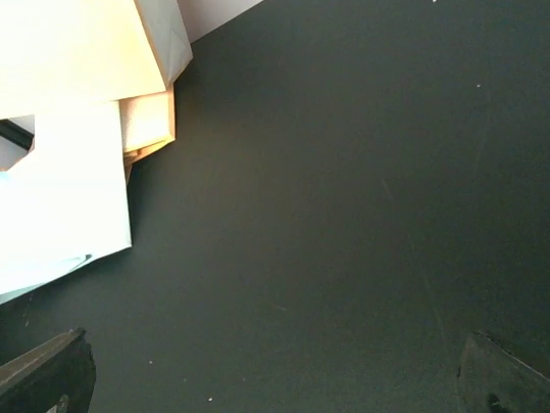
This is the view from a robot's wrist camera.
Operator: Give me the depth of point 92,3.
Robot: 42 centimetres
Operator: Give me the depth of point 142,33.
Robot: 43 centimetres
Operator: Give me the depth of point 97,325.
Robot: 41 centimetres
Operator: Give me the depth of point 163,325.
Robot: 35 centimetres
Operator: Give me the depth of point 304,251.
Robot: 30 centimetres
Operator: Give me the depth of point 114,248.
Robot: 43 centimetres
